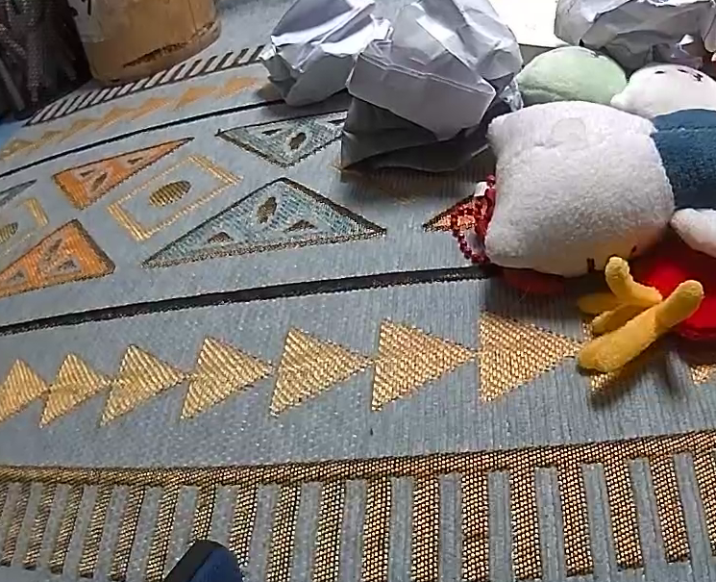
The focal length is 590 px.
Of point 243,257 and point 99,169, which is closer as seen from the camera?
point 243,257

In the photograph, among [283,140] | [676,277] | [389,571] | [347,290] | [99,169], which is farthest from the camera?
[99,169]

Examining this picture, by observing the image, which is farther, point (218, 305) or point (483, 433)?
point (218, 305)

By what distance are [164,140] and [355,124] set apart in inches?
4.55

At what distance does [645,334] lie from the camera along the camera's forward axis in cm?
12.5

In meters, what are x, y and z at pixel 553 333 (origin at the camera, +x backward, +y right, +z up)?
(-0.145, 0.050, -0.010)

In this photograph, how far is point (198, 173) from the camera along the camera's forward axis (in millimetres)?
239

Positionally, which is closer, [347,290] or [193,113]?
[347,290]

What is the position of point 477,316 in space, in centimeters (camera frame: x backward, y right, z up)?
(-15.4, 3.1, -0.6)

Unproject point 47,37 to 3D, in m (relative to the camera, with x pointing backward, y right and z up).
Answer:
(-0.351, -0.227, 0.183)

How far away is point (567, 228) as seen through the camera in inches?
5.36

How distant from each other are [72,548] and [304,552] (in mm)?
65

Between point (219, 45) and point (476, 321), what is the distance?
0.962ft

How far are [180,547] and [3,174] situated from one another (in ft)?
0.94

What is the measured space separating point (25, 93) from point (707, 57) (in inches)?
16.63

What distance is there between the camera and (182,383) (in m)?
0.16

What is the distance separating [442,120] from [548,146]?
4.4 cm

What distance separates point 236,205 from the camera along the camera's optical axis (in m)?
0.21

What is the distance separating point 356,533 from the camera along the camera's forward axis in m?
0.12

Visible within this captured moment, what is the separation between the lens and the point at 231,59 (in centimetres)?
33.0

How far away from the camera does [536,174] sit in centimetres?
14.2

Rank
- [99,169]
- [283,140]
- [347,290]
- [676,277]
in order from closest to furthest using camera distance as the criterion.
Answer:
[676,277] < [347,290] < [283,140] < [99,169]

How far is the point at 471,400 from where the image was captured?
5.36 inches
